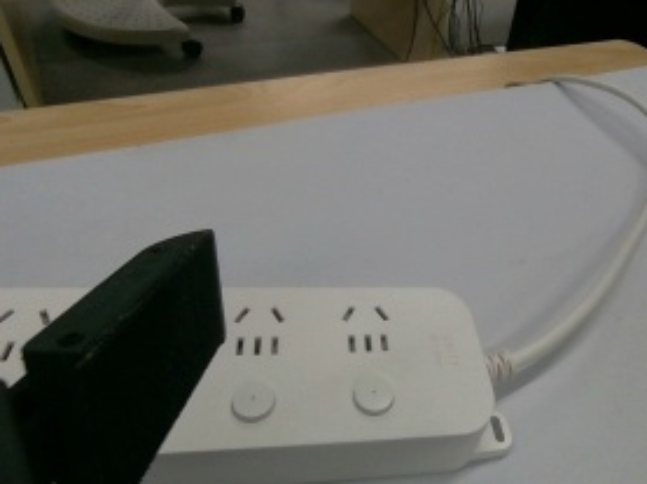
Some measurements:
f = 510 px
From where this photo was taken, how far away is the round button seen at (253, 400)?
Around 0.172 m.
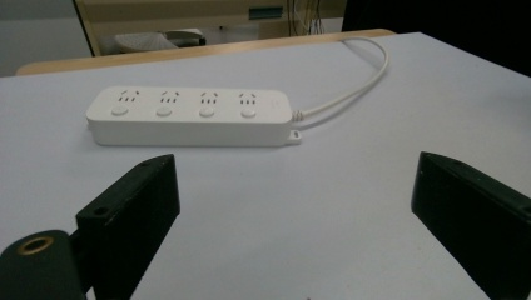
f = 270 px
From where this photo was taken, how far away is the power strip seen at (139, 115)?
Around 0.262 m.
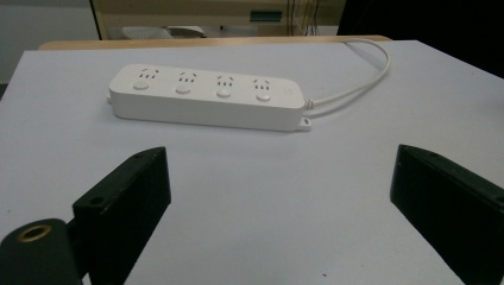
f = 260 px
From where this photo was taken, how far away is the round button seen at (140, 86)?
Around 0.257 m.
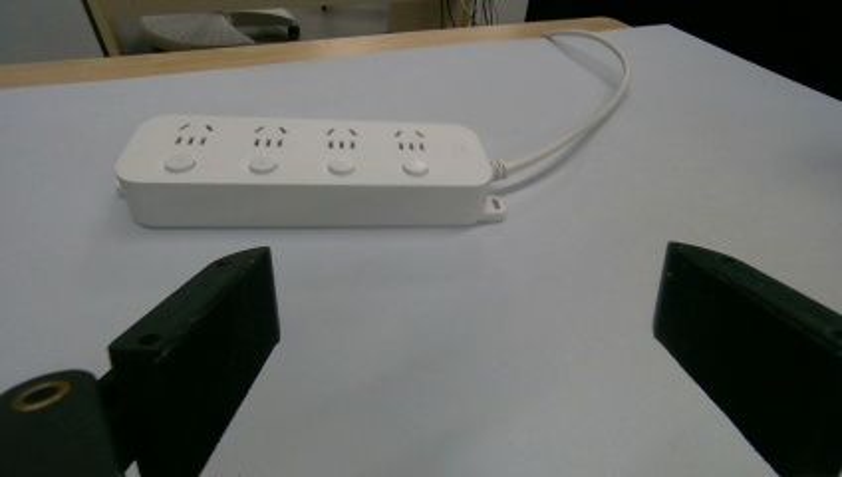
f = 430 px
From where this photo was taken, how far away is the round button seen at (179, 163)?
Around 0.222 m.
